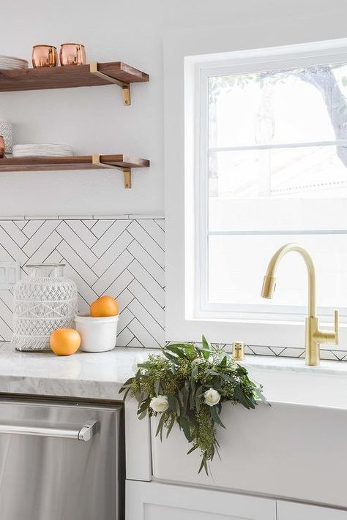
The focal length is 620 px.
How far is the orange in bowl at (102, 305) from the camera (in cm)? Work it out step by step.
Edges: (89, 307), (118, 307)
Physical size ≈ 10.1 cm
Size in the image = 118 - 89 = 29 px
Distance = focal length * physical size / size in the image = 620 * 10.1 / 29 = 215.9 cm
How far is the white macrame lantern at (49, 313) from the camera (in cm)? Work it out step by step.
Edges: (45, 264), (45, 351)
Physical size ≈ 30.4 cm
Size in the image = 351 - 264 = 87 px
Distance = focal length * physical size / size in the image = 620 * 30.4 / 87 = 216.6 cm
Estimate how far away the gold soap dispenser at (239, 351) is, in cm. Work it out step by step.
Edges: (238, 342), (238, 360)
Physical size ≈ 6.0 cm
Size in the image = 360 - 342 = 18 px
Distance = focal length * physical size / size in the image = 620 * 6.0 / 18 = 206.7 cm
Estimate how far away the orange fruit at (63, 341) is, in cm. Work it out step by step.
Edges: (49, 341), (81, 341)
Physical size ≈ 10.7 cm
Size in the image = 81 - 49 = 32 px
Distance = focal length * physical size / size in the image = 620 * 10.7 / 32 = 207.3 cm
